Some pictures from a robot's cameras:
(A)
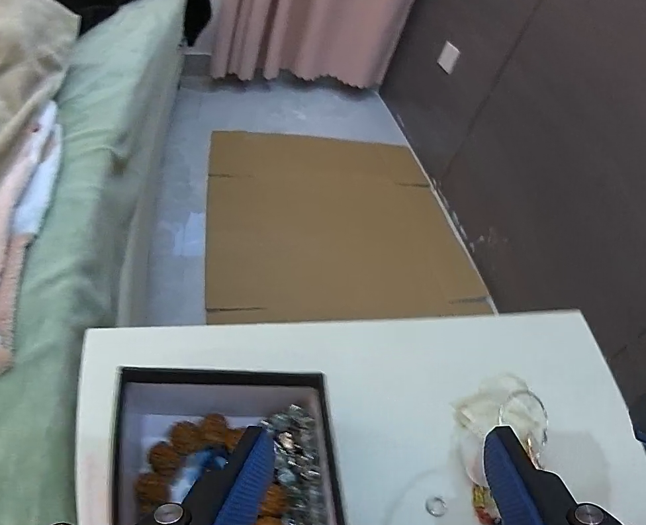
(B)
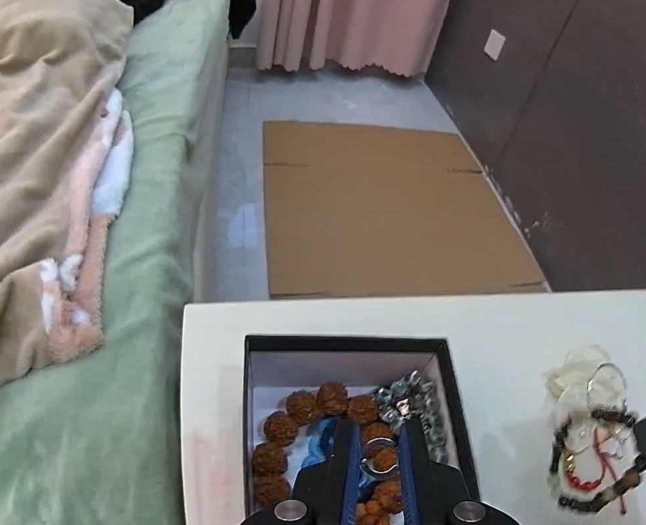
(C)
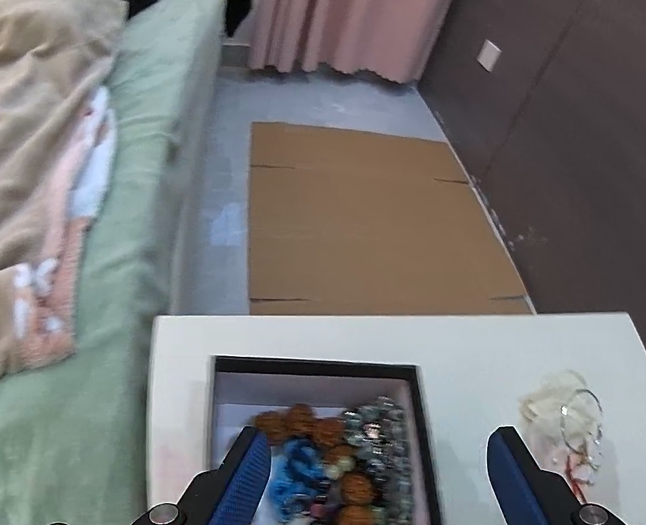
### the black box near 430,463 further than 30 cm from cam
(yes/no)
No.

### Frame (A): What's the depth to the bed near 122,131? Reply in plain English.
That's 44.3 cm.

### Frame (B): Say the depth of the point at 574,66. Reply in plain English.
Depth: 77.3 cm.

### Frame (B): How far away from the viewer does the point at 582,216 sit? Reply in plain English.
Roughly 79.6 cm from the viewpoint.

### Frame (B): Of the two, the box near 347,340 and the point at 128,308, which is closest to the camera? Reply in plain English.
The box near 347,340, I think.

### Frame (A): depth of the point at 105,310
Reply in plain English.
33.0 cm, roughly.

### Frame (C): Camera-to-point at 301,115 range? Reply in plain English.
Its depth is about 129.0 cm.

